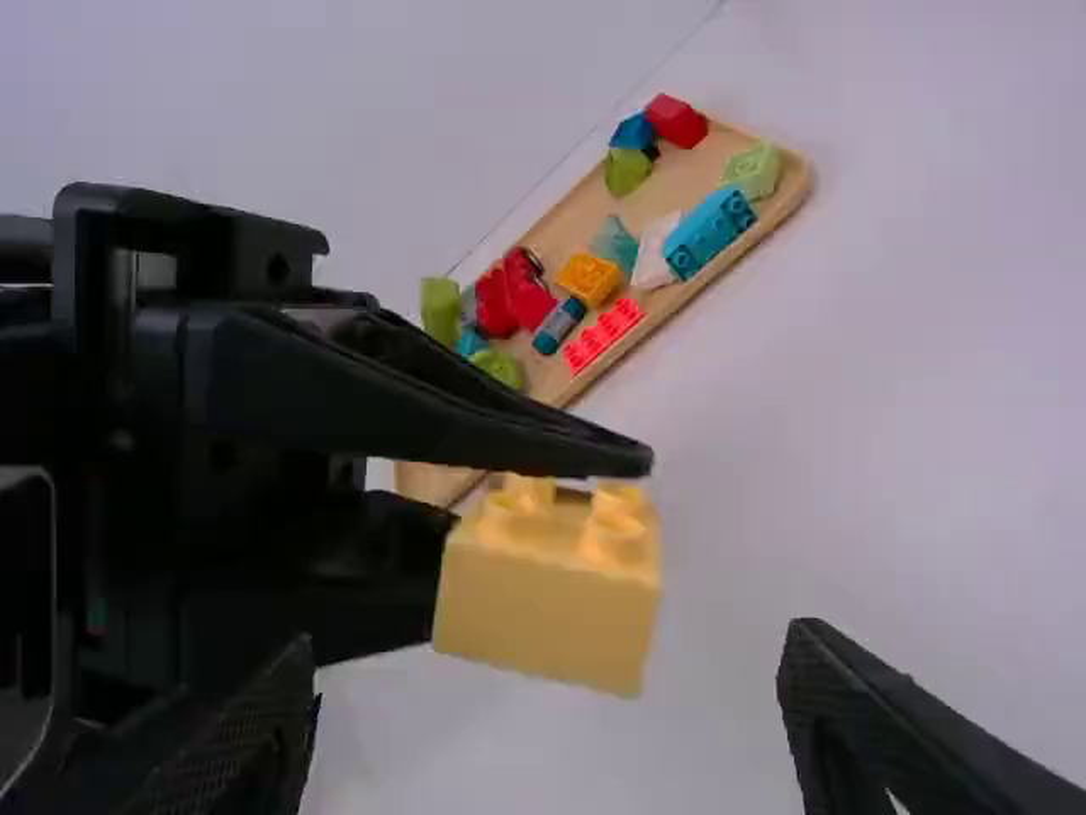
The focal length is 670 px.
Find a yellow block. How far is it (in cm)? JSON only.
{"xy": [589, 279], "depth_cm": 49.4}
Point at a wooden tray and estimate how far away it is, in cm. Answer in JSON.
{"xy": [684, 177], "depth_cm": 53.4}
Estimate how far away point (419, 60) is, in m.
0.67
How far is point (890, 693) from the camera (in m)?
0.07
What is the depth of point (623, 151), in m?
0.58
